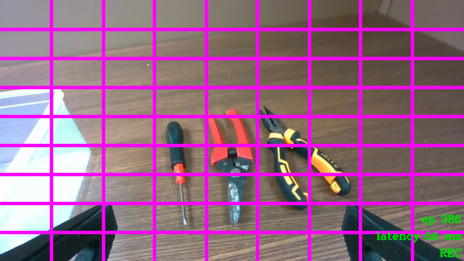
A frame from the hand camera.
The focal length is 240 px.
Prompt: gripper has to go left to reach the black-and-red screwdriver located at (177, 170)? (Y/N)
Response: Y

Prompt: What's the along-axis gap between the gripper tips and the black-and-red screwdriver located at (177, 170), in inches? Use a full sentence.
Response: The approach depth from the fingertips to the black-and-red screwdriver located at (177, 170) is about 6.1 in.

